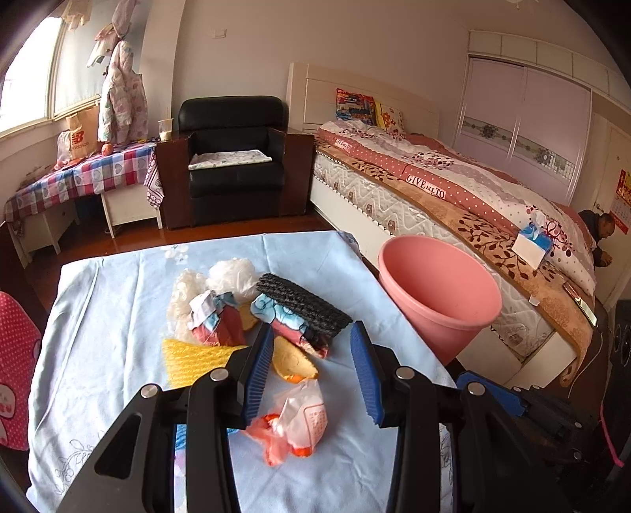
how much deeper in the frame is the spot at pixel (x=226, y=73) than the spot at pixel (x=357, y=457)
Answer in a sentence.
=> The depth of the spot at pixel (x=226, y=73) exceeds that of the spot at pixel (x=357, y=457) by 1.19 m.
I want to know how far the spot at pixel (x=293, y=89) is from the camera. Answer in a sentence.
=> The spot at pixel (x=293, y=89) is at a depth of 1.55 m.
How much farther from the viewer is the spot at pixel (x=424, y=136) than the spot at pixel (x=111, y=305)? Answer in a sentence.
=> The depth of the spot at pixel (x=424, y=136) minus the depth of the spot at pixel (x=111, y=305) comes out to 1.71 m.
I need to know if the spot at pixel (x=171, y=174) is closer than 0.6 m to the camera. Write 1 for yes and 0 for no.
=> 0
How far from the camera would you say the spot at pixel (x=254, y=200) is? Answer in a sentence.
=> From where the picture was taken, the spot at pixel (x=254, y=200) is about 1.38 m away.
